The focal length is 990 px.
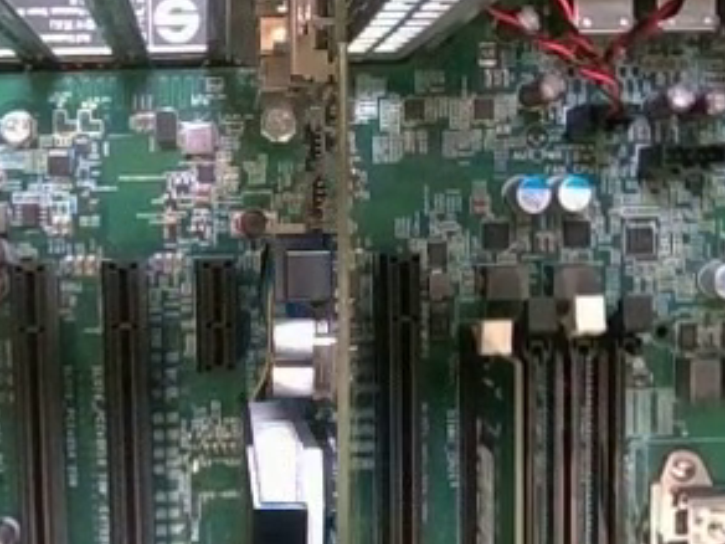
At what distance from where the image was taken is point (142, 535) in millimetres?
216

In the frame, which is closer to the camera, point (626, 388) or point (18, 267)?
point (18, 267)

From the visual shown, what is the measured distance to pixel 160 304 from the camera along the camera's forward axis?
21.7 cm

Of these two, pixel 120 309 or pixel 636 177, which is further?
pixel 636 177

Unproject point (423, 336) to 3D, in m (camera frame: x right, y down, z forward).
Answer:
(0.013, 0.015, 0.226)

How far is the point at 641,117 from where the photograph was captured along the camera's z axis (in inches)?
9.08

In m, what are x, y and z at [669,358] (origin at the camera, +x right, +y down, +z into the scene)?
(0.070, 0.020, 0.238)

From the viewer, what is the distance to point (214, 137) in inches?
8.53

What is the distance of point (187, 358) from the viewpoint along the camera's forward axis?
0.717ft

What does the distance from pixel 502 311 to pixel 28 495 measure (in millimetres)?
114

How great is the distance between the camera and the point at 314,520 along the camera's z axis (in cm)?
14.5

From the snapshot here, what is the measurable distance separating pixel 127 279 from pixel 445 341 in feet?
0.24

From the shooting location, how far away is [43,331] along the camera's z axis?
0.690 ft

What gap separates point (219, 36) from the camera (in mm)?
188

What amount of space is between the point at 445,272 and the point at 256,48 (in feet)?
0.22

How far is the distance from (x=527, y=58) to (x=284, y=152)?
0.06 metres

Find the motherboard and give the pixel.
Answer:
[70, 177]
